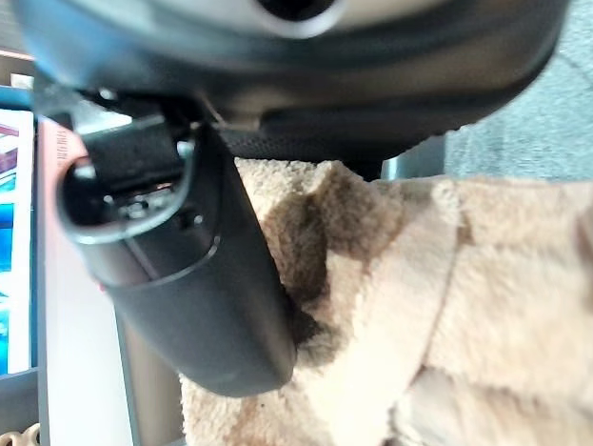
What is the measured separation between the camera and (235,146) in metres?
0.085

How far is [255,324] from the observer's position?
0.075 meters

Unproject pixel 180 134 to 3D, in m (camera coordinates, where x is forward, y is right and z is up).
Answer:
(0.060, -0.024, 0.018)

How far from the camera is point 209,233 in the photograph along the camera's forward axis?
63 mm

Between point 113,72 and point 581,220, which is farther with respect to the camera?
point 581,220

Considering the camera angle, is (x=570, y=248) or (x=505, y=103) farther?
(x=570, y=248)

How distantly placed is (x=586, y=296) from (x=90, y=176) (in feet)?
0.465

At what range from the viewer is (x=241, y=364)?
7.5 cm

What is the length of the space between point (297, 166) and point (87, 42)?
5.3 centimetres

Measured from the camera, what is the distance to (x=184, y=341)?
0.072 meters

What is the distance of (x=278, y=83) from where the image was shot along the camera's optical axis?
0.167 ft

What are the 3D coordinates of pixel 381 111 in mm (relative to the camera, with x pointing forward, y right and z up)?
(57, 17, 22)

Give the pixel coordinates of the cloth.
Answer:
(445, 296)

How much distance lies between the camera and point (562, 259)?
9.0 cm

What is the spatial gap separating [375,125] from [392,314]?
0.051m

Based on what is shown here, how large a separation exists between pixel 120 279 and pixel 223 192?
2.9 cm

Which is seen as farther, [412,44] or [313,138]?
[313,138]

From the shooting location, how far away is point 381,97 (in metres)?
0.054
